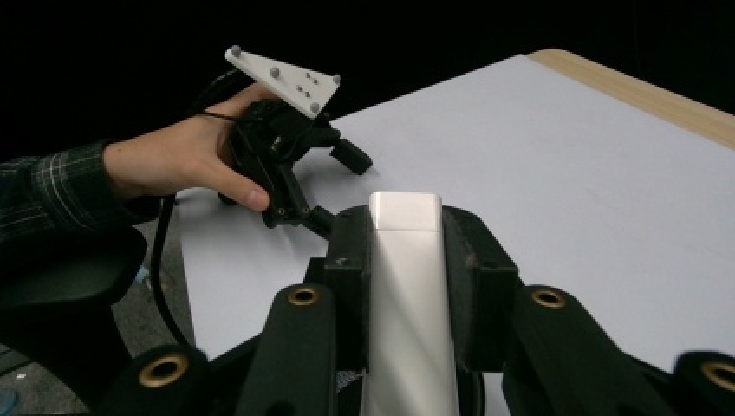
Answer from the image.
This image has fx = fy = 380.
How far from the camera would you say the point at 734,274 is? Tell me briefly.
The range from the camera to the point at 734,274 is 0.268 meters.
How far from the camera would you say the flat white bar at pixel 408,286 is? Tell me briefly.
The range from the camera to the flat white bar at pixel 408,286 is 0.089 meters.
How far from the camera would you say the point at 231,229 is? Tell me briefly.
The range from the camera to the point at 231,229 is 0.361 meters.
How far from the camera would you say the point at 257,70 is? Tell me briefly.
The range from the camera to the point at 257,70 is 0.262 meters.
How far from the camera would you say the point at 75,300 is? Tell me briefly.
The range from the camera to the point at 75,300 is 0.296 meters.
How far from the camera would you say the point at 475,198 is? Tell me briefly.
The range from the camera to the point at 475,198 is 0.352 meters.
